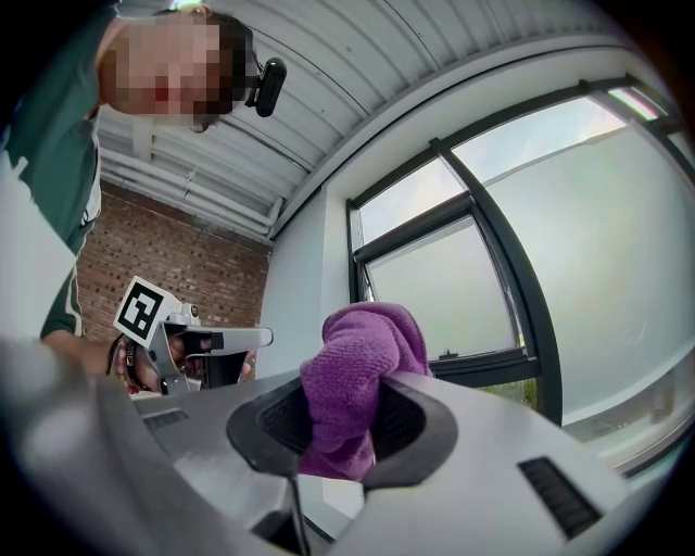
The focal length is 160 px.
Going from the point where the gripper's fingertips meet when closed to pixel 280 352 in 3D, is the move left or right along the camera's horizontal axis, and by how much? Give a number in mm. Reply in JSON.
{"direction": "left", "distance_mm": 470}

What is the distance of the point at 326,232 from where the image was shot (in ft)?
3.605

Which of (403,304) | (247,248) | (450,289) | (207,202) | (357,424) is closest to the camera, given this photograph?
(357,424)

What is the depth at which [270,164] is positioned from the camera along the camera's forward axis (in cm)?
134.2

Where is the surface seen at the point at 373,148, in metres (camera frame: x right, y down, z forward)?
(0.190, -1.029, 1.039)

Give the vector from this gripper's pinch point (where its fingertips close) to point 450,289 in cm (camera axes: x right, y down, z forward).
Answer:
(59.1, -1.6, 74.5)

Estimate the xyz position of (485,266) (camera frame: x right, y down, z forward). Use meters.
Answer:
(0.737, -0.088, 0.724)

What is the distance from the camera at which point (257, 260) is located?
1.787 meters

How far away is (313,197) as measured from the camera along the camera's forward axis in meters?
1.514

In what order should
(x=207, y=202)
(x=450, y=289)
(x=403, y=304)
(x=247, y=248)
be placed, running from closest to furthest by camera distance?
1. (x=450, y=289)
2. (x=403, y=304)
3. (x=207, y=202)
4. (x=247, y=248)

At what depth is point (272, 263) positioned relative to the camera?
182.1 cm

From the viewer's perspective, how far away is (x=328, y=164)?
1.236 metres

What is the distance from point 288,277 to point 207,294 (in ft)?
2.829

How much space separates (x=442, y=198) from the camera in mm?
932

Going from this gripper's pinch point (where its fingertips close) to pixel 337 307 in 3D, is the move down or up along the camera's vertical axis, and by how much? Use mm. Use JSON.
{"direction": "down", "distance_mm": 95}

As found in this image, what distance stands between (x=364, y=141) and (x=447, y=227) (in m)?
0.950

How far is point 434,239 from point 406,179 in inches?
25.57

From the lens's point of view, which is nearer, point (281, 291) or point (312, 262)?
point (312, 262)

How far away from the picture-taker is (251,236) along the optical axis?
5.788 feet

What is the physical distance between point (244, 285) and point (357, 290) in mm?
1279

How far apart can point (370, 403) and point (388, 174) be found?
1.586 meters

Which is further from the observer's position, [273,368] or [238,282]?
[238,282]

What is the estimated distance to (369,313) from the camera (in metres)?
0.104

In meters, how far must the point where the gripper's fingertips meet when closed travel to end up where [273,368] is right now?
1.272

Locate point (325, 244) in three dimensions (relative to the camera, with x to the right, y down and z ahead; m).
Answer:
(-0.150, -0.250, 1.053)

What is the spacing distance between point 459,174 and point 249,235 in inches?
82.00

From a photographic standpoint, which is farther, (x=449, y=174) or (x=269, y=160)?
(x=269, y=160)
